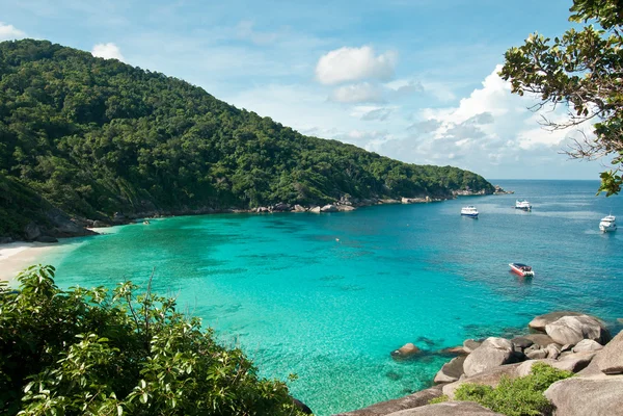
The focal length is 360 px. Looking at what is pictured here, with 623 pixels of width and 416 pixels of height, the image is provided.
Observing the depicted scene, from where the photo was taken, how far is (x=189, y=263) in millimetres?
42156

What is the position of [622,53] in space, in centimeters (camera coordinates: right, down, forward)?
(538, -267, 628)

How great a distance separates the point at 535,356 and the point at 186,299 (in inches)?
957

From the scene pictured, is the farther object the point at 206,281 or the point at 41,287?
the point at 206,281

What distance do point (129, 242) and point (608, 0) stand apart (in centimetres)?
5633

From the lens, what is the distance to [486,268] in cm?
4050

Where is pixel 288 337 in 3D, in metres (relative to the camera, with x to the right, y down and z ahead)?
(-1.49, 8.25, 23.20)

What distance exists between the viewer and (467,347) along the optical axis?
21.4 m

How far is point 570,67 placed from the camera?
257 inches

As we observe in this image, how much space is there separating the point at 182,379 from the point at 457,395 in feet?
34.5

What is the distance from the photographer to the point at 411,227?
73.7 meters

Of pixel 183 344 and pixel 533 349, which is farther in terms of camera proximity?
pixel 533 349

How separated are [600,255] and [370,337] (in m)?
39.7

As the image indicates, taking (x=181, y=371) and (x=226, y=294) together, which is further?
(x=226, y=294)

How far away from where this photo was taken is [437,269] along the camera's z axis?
40406mm

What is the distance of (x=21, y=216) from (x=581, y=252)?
7445 cm

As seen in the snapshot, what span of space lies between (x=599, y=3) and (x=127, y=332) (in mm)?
9385

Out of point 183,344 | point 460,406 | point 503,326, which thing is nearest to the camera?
point 183,344

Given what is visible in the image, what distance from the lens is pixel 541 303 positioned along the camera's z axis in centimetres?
2930

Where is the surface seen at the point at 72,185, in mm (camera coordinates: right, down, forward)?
(-42934, -4005, 65188)

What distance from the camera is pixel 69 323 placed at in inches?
206

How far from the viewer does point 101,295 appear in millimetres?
5617

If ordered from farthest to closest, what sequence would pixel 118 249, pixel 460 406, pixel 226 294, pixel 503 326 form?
1. pixel 118 249
2. pixel 226 294
3. pixel 503 326
4. pixel 460 406
